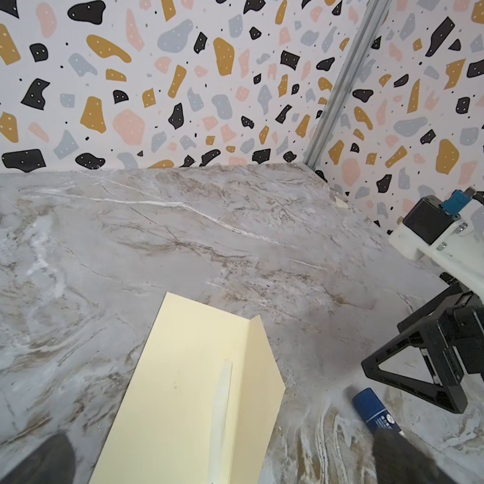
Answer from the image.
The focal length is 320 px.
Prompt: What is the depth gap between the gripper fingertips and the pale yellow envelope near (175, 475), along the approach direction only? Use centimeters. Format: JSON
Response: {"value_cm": 10.4}

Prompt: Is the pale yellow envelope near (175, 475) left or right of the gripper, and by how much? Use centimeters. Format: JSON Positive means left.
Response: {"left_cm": 3.8}

